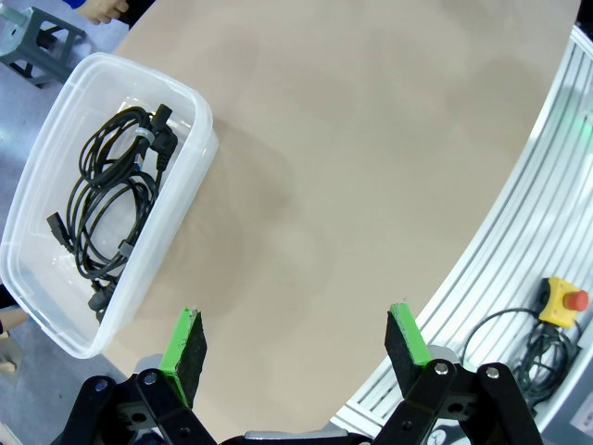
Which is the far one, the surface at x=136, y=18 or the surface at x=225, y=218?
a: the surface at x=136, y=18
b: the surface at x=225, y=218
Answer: a
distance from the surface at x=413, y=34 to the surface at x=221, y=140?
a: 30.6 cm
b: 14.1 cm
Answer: a
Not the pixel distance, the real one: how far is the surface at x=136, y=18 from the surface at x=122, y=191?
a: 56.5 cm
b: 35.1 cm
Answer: a
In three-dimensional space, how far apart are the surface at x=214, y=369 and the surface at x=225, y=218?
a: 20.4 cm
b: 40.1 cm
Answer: a
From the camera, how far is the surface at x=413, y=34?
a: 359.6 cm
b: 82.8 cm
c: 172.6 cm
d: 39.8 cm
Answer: d
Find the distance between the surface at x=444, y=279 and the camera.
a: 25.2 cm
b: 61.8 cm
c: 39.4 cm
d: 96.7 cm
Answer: c
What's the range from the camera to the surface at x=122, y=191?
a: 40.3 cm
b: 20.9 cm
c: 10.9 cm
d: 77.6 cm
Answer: a
